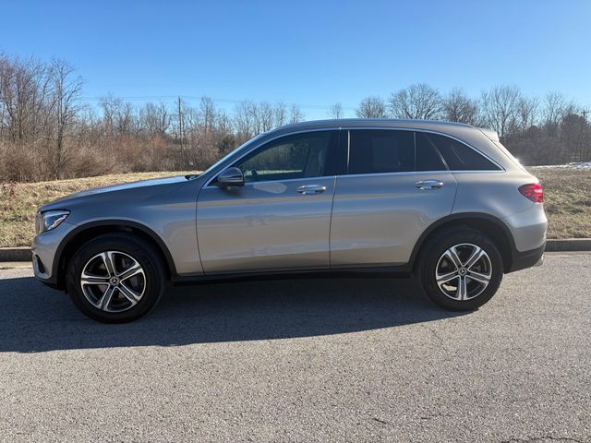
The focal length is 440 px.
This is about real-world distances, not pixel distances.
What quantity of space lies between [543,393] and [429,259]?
5.34ft

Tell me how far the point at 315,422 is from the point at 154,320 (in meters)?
2.24

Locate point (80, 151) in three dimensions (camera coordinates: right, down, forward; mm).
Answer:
(-9852, -3199, 20312)

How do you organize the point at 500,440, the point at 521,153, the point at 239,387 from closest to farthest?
the point at 500,440 → the point at 239,387 → the point at 521,153

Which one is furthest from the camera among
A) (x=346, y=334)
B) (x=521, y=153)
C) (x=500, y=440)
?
(x=521, y=153)

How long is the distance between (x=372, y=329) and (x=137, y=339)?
82.7 inches

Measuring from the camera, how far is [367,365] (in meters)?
3.35

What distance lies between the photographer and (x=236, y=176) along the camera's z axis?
4059 mm

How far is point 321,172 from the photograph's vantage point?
4.30m

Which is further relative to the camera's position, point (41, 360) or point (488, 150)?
point (488, 150)

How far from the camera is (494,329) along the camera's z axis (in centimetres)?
402

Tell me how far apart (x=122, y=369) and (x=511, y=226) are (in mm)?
3717

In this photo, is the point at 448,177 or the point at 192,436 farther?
the point at 448,177

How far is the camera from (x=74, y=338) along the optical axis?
3.92 meters

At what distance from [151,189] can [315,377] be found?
2.31 m

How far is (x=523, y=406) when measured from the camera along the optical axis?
9.11 feet

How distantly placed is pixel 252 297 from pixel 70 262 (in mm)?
1874

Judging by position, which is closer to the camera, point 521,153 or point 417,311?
point 417,311

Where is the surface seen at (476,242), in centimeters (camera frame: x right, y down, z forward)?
(178, 20, 433)

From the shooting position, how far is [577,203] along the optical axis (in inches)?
385

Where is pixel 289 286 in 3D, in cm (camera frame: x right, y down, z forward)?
(-7, 78, 533)

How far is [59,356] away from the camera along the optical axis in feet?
11.7

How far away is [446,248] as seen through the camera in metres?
4.32
